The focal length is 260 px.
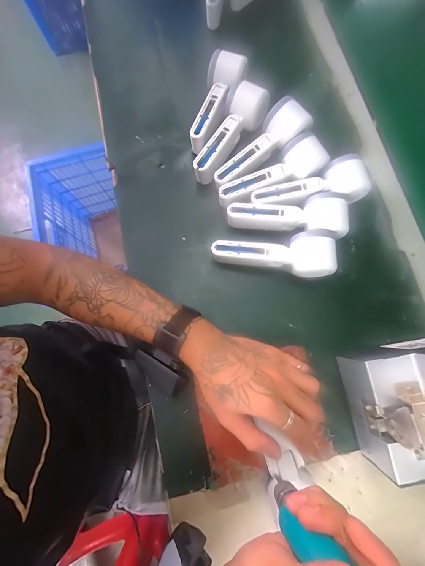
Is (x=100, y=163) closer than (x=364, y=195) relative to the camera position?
No

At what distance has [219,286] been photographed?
1.265ft

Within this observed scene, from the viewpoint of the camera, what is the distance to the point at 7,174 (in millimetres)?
1077

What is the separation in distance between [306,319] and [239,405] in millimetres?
166

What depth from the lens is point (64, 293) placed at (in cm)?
31.2

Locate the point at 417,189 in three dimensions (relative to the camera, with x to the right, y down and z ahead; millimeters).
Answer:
(863, -394, 1092)

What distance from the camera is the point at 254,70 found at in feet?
2.23

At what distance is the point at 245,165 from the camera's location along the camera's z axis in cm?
37.2

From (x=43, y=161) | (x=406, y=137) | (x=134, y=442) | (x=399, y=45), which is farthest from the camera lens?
(x=406, y=137)

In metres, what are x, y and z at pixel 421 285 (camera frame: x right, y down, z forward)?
(0.301, 0.003, 0.374)

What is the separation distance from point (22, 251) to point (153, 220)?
17.7cm

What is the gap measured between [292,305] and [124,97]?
16.42 inches

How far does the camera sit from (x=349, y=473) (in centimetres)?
33.3

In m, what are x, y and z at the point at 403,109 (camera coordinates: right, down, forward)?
(0.717, -0.649, 0.970)

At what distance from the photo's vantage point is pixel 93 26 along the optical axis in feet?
1.32

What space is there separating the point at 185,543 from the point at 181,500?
10.5cm

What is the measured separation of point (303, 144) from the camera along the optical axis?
14.05 inches

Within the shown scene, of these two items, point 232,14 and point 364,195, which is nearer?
point 364,195

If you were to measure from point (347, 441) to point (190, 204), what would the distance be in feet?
1.30

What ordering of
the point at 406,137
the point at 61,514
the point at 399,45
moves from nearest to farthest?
the point at 61,514
the point at 399,45
the point at 406,137

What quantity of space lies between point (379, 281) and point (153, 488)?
1.629ft

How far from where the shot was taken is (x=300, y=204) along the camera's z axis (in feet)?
1.20

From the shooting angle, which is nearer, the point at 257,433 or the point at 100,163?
the point at 257,433
